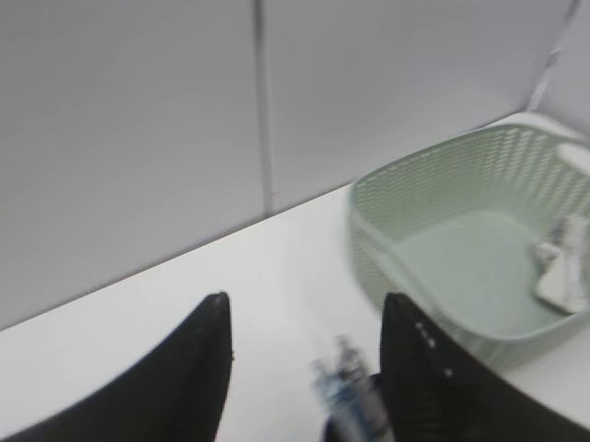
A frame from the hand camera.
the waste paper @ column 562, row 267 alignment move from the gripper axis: right 21.2 cm and down 10.6 cm
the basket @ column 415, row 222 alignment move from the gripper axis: right 10.7 cm and down 9.2 cm
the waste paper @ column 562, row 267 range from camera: 36.8 cm
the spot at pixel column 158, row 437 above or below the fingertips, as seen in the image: below
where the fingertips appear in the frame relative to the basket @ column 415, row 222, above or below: below
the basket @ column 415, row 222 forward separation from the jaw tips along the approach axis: 28.4 cm
